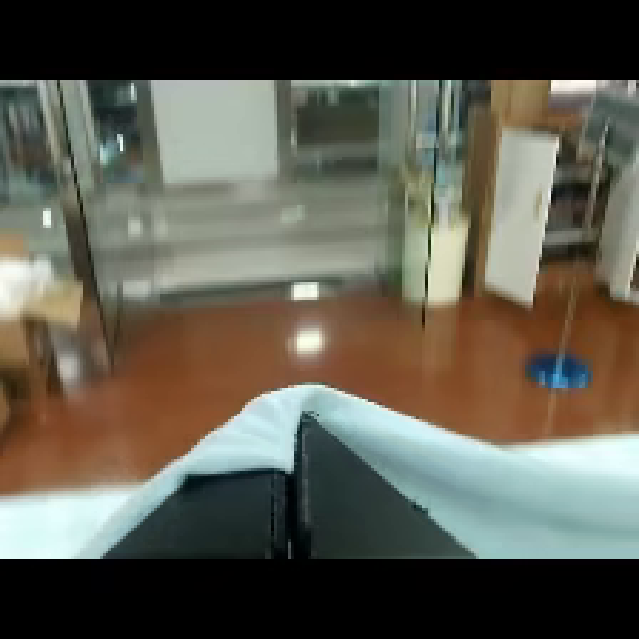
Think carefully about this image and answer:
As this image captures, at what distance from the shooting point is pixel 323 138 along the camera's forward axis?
5.483 feet

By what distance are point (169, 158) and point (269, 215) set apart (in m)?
0.283

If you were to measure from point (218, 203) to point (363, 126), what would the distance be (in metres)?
0.403

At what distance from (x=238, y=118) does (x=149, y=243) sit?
37.2 centimetres

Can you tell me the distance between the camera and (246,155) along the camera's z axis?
1.654 m

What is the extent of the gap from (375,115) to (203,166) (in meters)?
0.433

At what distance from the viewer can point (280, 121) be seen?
1632mm

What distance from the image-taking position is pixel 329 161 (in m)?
1.700

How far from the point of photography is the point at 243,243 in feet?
5.729

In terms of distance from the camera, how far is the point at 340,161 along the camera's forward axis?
5.593 feet

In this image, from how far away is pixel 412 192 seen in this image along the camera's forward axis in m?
1.666

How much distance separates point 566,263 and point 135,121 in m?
1.132

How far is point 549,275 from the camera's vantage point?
5.849 ft

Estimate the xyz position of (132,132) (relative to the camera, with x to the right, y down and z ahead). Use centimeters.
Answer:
(-37.6, -45.1, 155.9)

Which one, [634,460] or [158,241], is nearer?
[634,460]

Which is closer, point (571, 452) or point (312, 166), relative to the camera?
point (571, 452)

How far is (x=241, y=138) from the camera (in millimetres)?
1633

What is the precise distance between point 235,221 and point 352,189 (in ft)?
1.007

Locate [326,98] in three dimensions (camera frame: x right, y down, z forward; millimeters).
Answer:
(68, -551, 1624)

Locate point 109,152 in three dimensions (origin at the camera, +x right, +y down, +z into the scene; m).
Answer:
(-0.430, -0.407, 1.565)

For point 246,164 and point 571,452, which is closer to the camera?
point 571,452
